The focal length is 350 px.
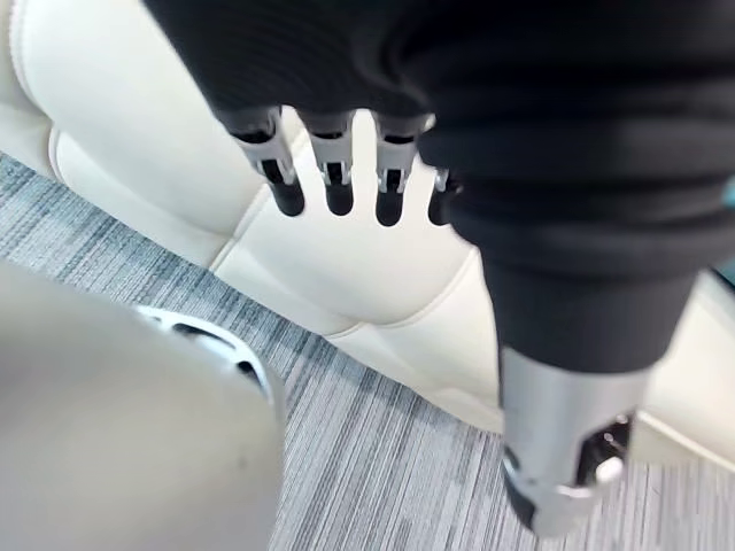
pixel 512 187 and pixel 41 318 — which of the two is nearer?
pixel 512 187

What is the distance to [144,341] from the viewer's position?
143 mm

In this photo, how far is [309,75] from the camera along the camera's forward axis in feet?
0.220

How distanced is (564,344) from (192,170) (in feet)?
1.442

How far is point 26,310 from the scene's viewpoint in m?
0.114

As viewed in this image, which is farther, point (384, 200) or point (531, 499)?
point (384, 200)

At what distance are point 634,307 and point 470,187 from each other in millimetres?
37

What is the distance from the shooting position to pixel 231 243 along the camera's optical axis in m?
0.476

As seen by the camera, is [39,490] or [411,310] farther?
[411,310]

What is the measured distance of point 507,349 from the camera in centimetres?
8.5

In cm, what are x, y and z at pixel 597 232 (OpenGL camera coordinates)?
(3.6, 0.9, -5.6)

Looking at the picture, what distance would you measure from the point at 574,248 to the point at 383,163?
0.126m

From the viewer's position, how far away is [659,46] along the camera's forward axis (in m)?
0.043

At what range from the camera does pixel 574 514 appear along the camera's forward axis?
0.099 m

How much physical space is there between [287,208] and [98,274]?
0.617 meters

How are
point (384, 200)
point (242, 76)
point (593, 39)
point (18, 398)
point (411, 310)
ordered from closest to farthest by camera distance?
point (593, 39) → point (242, 76) → point (18, 398) → point (384, 200) → point (411, 310)

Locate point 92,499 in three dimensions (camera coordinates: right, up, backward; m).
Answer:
(-0.086, -0.065, -0.104)

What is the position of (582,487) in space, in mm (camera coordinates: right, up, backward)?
(55, -53, -92)

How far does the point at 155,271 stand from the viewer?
0.653 metres

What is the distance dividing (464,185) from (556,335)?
36 mm

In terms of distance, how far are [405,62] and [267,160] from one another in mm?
114

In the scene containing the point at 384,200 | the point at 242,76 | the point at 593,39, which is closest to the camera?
the point at 593,39

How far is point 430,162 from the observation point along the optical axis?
70 mm
